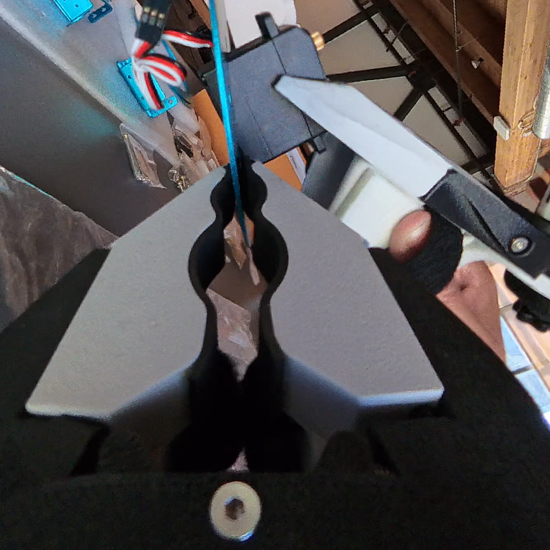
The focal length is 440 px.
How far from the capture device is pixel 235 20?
21.60 inches

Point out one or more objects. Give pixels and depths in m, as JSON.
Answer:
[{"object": "servo", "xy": [274, 104], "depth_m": 0.146}, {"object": "thin blue round plate", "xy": [217, 47], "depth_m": 0.106}]

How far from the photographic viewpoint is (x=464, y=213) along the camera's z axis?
0.15 metres

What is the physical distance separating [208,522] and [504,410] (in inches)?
1.78

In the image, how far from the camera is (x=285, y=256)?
96mm

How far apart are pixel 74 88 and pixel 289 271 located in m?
0.27

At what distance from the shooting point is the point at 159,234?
0.321 feet

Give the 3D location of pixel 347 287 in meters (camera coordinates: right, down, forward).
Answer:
(0.014, 0.001, 0.088)

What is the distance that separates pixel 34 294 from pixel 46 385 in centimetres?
13.2

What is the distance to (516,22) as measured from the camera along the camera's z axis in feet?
11.75

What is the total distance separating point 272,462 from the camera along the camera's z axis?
22.1cm

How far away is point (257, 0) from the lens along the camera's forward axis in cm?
54.1

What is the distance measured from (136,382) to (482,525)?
1.89 inches

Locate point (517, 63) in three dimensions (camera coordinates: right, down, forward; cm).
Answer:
(225.7, -202.4, 397.1)

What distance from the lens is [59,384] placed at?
0.07 m
